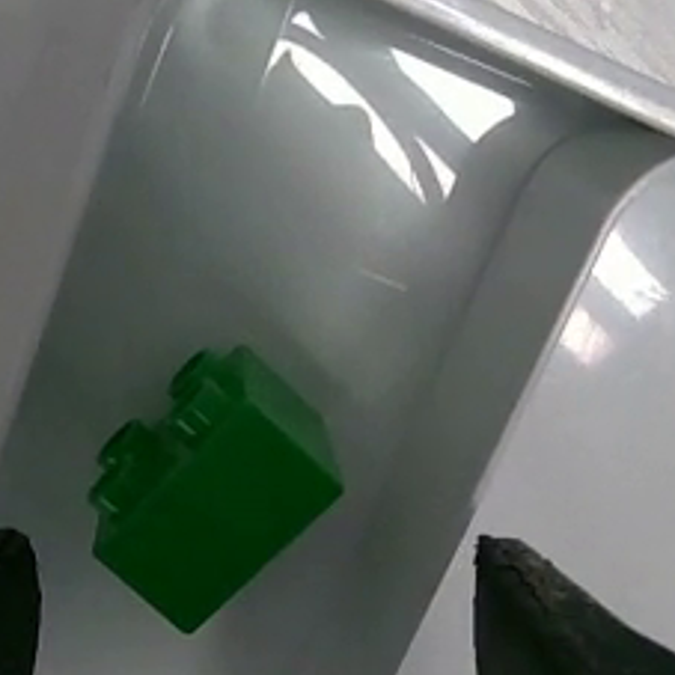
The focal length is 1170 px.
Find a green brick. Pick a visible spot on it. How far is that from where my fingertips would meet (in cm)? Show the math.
Where the fingertips would meet: at (250, 562), depth ≈ 14.9 cm
Green brick: at (206, 492), depth ≈ 15.9 cm
Forward = object depth - fingertip depth = 15.9 - 14.9 = 1.0 cm
Right of the fingertips ≈ -0.6 cm
Down from the fingertips ≈ -0.8 cm
Straight-line distance = sqrt(forward^2 + right^2 + down^2) = sqrt(1.0^2 + (-0.6)^2 + (-0.8)^2) = 1.4 cm
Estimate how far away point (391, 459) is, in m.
0.195
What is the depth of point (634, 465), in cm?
19.7
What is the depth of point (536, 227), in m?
0.183
